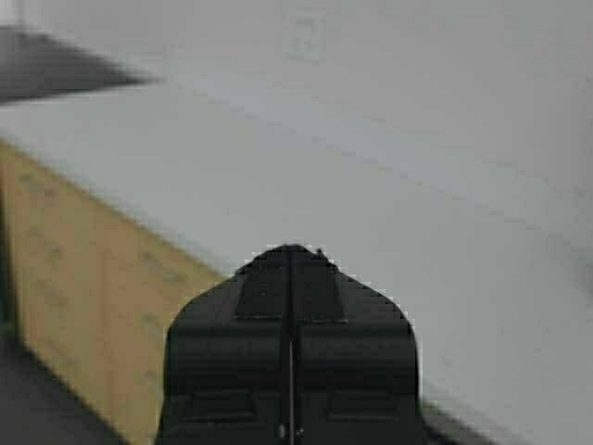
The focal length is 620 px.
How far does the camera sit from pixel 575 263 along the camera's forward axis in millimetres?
1067

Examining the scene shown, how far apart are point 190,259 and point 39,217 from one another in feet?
1.838

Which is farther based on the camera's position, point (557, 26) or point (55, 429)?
point (55, 429)

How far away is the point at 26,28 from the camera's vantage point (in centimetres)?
220.5

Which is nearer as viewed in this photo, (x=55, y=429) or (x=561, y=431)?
(x=561, y=431)

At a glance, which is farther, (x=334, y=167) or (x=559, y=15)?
(x=334, y=167)

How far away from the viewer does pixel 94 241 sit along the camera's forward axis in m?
1.270

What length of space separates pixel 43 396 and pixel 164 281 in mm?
782

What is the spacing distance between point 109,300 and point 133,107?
1.658ft

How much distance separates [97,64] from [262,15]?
2.416ft

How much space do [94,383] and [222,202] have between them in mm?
680

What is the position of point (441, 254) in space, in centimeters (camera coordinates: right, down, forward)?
(24.1, 2.5, 104.2)

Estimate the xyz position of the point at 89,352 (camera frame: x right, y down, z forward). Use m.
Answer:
(-0.507, 0.273, 1.478)

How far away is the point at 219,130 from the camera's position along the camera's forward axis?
1.443 meters

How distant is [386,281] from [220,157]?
52.6 centimetres

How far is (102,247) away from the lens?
125.3 centimetres

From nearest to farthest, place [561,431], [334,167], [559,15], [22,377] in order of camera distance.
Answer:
[561,431] < [559,15] < [334,167] < [22,377]

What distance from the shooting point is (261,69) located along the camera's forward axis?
4.950 ft

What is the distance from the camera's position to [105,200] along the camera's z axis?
1147 mm

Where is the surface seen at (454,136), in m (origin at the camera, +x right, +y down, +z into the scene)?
(0.308, -0.205, 1.221)

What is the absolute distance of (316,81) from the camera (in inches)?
55.49

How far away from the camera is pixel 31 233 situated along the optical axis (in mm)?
1476

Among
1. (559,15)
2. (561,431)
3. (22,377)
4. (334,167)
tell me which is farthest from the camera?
(22,377)
